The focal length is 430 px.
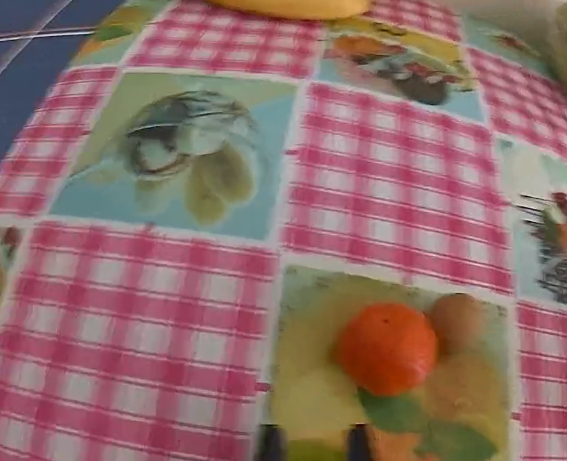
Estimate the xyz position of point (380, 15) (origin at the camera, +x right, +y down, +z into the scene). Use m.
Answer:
(0.080, -0.196, 0.340)

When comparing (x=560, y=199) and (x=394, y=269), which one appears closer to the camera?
(x=394, y=269)

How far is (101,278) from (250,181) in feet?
0.285

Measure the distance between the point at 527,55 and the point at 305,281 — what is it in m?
0.351

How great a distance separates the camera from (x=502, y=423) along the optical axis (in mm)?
160

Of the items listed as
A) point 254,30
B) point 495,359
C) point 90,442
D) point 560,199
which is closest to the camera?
point 90,442

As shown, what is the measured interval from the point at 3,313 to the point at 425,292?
201 mm

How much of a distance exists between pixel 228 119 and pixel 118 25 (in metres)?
0.155

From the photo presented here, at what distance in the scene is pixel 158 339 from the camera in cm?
16.8

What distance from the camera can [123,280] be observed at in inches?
7.11

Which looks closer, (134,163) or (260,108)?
(134,163)

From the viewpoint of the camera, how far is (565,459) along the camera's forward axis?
0.495 feet

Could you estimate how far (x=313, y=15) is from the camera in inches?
11.99

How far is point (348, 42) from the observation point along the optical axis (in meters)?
0.302

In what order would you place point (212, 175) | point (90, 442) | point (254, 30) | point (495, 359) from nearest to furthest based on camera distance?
point (90, 442) < point (495, 359) < point (212, 175) < point (254, 30)

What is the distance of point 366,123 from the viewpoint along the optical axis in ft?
0.816

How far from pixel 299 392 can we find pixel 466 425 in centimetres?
7.7

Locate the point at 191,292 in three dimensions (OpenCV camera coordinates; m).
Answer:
(-0.040, 0.026, 0.181)

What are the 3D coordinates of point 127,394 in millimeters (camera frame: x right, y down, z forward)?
(-64, 63, 154)

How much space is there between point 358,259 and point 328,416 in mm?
74

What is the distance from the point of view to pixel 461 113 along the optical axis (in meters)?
0.268

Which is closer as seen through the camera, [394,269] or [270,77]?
[394,269]

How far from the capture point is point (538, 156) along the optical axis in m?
0.259
